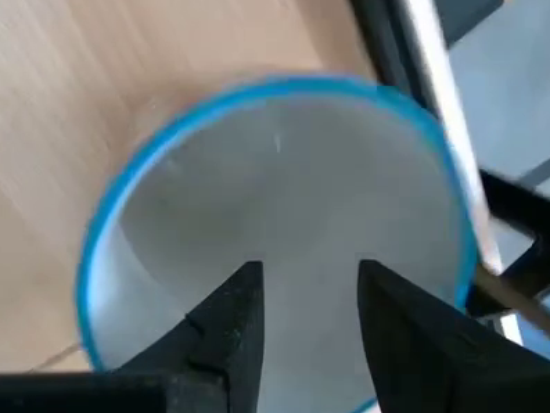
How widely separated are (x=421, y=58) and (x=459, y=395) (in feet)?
0.672

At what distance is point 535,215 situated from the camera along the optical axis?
312mm

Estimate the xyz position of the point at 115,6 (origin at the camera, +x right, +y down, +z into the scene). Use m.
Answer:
(-0.056, -0.070, 0.156)

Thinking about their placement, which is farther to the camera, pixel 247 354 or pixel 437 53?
pixel 437 53

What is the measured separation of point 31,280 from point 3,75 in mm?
81

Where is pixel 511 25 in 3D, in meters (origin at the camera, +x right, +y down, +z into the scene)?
(0.652, -0.498, 1.226)

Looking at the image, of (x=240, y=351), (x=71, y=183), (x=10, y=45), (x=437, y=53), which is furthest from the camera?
(x=437, y=53)

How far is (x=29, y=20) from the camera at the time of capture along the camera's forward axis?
150mm

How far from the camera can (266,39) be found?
0.177m

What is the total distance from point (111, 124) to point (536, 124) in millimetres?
1496

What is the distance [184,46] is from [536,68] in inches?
56.16

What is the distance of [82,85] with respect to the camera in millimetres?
162

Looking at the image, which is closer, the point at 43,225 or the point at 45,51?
the point at 45,51

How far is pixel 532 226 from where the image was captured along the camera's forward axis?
1.009 feet

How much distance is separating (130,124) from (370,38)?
131mm

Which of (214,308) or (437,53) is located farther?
(437,53)

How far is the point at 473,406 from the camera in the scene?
58mm

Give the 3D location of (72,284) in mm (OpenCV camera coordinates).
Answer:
(-85, 33, 188)

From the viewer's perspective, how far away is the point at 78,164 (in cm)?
17.2

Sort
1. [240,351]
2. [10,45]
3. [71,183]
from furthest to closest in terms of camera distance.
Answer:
[71,183] → [10,45] → [240,351]

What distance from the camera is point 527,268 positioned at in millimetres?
290

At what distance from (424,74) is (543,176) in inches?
57.31

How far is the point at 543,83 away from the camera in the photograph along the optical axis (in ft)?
4.353
